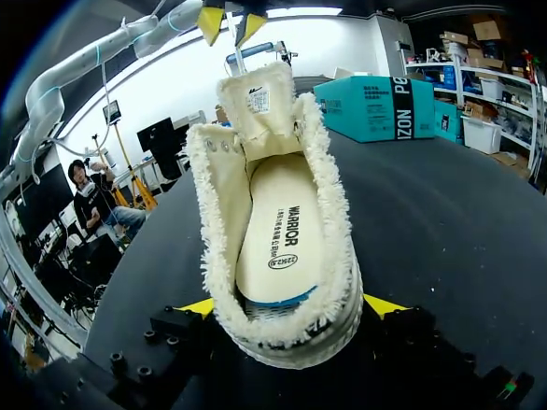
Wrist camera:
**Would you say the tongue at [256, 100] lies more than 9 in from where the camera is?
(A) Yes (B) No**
(B) No

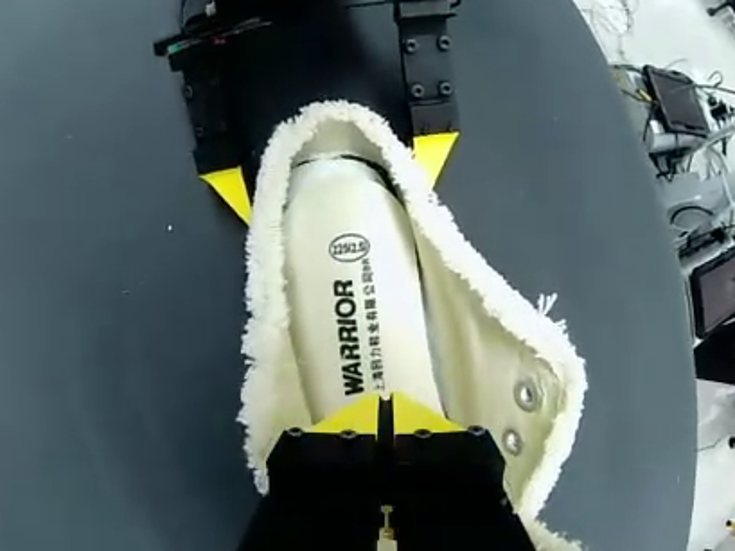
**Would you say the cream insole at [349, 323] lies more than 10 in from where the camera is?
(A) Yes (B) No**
(B) No

